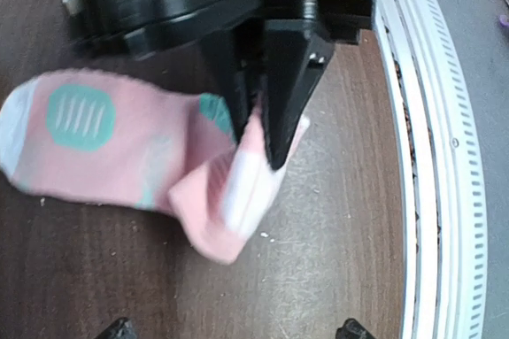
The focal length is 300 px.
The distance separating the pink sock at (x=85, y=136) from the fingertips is 17 centimetres.
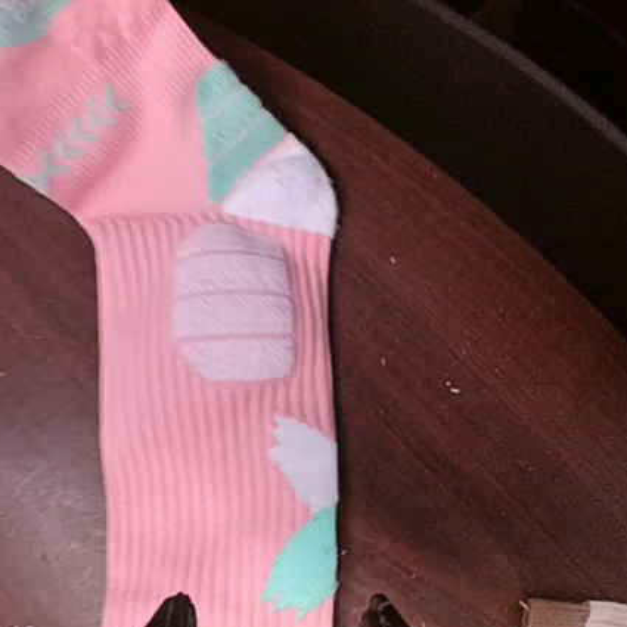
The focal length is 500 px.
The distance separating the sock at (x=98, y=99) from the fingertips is 17 centimetres.
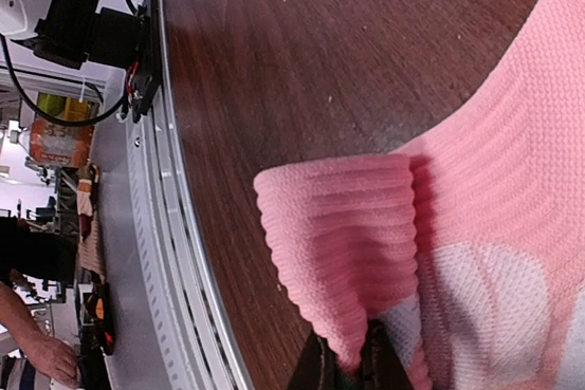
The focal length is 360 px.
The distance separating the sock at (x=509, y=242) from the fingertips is 5 centimetres.
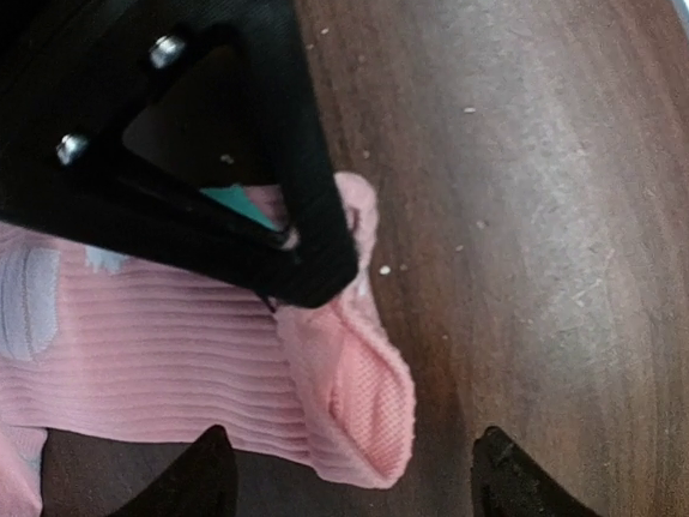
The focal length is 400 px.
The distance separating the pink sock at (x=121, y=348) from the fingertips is 8 centimetres.
